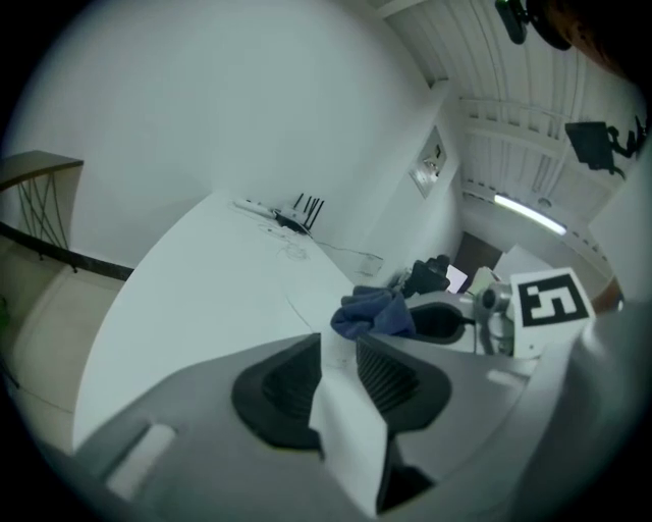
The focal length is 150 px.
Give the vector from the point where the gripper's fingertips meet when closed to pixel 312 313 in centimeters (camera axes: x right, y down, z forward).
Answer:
(-5.2, 6.7, 21.8)

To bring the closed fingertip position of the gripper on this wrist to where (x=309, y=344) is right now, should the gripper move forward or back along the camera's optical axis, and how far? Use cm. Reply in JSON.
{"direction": "back", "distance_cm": 2.3}

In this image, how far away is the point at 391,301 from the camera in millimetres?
135

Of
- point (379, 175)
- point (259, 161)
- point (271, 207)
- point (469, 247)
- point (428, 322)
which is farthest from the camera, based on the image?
point (469, 247)

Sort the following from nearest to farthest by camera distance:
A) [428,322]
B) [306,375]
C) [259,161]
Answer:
[306,375] → [428,322] → [259,161]

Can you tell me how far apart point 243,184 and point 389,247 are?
4.542 ft

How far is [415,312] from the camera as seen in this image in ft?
0.496

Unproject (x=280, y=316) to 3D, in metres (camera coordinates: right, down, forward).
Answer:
(-0.097, 0.109, 0.273)

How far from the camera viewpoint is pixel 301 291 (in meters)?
0.385

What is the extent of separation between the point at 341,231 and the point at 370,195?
41.9 centimetres

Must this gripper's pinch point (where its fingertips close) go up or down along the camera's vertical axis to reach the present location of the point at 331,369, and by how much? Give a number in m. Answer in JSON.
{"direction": "down", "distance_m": 0.127}

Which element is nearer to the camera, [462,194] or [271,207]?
[271,207]

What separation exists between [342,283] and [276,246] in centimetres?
28.3

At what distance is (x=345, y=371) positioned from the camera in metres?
0.226

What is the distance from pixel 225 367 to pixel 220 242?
0.426m

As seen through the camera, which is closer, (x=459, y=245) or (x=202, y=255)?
(x=202, y=255)

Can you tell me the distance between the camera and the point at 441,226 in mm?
2210

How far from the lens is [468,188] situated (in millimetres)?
2210

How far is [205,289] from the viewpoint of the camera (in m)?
0.223

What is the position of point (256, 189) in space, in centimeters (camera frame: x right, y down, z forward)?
(-48.7, -45.2, 87.8)

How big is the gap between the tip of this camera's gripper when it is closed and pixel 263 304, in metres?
0.219

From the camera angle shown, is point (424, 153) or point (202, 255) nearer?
point (202, 255)

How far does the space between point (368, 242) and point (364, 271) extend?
1.095ft

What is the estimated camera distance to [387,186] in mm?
1179

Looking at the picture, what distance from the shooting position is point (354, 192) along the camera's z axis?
1.213 metres

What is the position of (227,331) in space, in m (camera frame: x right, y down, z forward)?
(-0.153, 0.106, 0.187)

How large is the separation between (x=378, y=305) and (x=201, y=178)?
3.588ft
